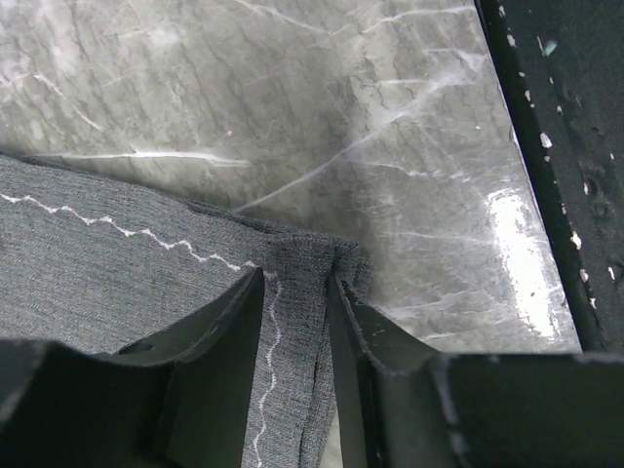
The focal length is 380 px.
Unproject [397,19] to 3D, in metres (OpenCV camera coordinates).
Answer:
(0.033, -0.083, 0.145)

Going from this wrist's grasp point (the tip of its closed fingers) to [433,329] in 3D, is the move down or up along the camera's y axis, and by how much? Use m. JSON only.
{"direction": "down", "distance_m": 0.021}

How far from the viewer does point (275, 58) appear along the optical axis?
15.8 centimetres

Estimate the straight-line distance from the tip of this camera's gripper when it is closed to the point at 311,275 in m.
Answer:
0.011

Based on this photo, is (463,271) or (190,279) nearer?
(463,271)

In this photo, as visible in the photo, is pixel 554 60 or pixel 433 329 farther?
pixel 433 329

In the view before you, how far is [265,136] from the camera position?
0.163m

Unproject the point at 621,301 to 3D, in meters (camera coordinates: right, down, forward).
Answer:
(0.115, 0.024, 0.139)

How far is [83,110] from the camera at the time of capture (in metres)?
0.183

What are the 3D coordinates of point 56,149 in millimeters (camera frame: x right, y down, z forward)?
(-128, -44, 190)

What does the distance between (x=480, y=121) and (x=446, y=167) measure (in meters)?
0.021

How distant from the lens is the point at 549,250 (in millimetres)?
143

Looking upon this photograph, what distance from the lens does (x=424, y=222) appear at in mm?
153

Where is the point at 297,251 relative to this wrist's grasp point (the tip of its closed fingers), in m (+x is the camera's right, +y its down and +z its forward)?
(0.001, -0.012, 0.008)

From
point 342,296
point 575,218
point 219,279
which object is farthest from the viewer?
point 219,279

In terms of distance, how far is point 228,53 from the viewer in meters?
0.162

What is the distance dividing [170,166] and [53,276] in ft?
0.301

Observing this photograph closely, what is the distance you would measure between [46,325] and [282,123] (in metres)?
0.168

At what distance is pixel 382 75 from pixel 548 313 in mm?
113

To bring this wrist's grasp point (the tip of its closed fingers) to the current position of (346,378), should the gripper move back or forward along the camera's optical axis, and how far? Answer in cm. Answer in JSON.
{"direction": "back", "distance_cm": 6.2}

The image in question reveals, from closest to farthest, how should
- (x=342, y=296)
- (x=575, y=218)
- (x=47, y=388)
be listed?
(x=47, y=388), (x=342, y=296), (x=575, y=218)

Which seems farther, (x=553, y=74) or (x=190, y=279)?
(x=190, y=279)

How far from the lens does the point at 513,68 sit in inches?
5.41

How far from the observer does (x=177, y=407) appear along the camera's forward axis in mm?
60

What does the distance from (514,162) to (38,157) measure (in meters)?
0.222

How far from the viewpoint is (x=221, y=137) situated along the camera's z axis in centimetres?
16.8

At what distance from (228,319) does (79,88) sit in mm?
155
